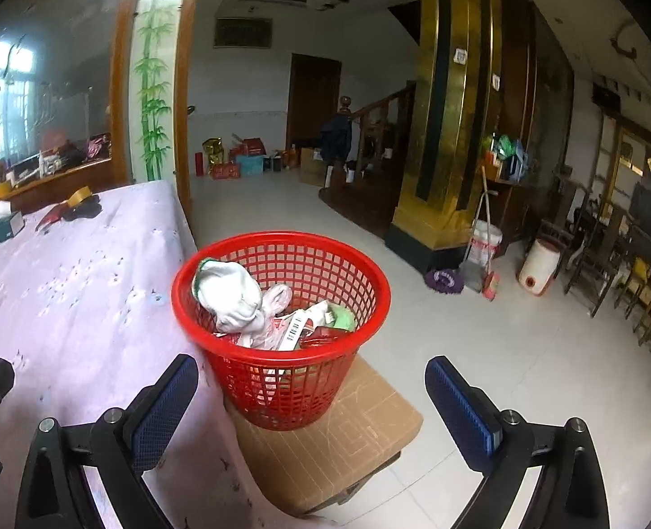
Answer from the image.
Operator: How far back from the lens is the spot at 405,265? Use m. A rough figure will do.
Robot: 2.00m.
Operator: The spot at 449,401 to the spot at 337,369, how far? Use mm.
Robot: 163mm.
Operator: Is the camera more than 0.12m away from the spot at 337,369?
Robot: Yep.
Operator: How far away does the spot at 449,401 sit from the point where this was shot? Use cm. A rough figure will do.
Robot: 8cm.
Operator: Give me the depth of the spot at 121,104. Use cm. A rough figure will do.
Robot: 67cm.
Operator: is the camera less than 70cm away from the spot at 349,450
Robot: Yep.
